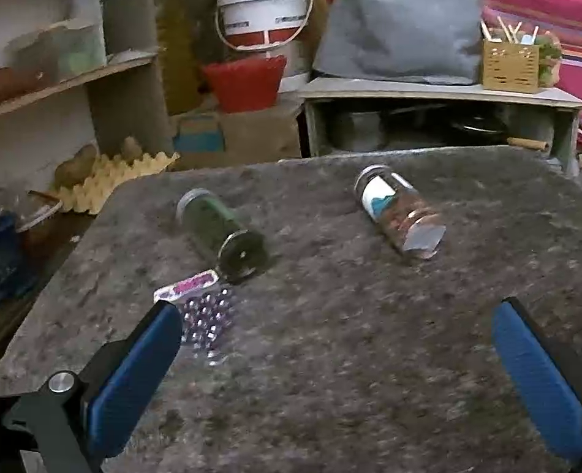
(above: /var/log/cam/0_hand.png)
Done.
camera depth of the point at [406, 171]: 54.3 cm
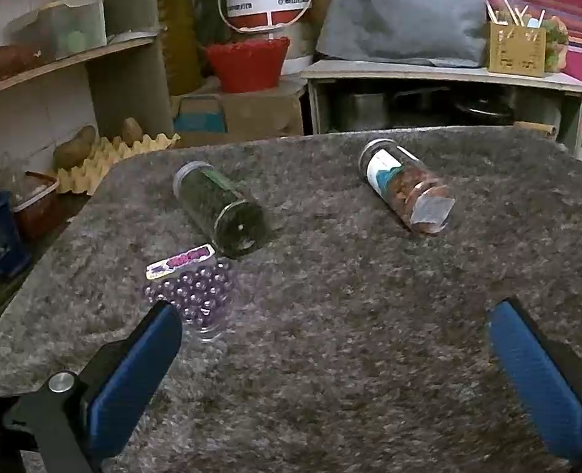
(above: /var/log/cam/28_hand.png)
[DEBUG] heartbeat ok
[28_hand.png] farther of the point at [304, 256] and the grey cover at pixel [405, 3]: The grey cover at pixel [405, 3]
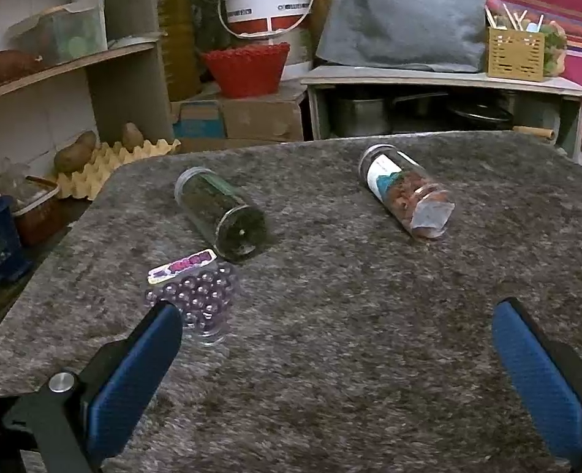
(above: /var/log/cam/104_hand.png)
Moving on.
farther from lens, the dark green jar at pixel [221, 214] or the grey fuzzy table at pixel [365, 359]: The dark green jar
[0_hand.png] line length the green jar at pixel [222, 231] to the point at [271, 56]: 84.4 cm
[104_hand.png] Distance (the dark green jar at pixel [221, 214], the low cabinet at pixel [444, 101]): 86.0 cm
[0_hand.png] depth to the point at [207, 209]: 40.0 cm
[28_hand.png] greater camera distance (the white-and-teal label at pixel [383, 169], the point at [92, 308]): The white-and-teal label at pixel [383, 169]
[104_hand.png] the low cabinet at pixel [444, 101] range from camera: 95.0 cm
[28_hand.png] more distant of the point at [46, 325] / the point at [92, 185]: The point at [92, 185]
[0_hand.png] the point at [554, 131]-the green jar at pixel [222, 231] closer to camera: The green jar at pixel [222, 231]
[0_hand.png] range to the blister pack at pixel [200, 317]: 32.0 cm
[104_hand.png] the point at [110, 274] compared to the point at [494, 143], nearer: The point at [110, 274]
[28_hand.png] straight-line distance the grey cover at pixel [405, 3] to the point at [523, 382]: 97.6 cm
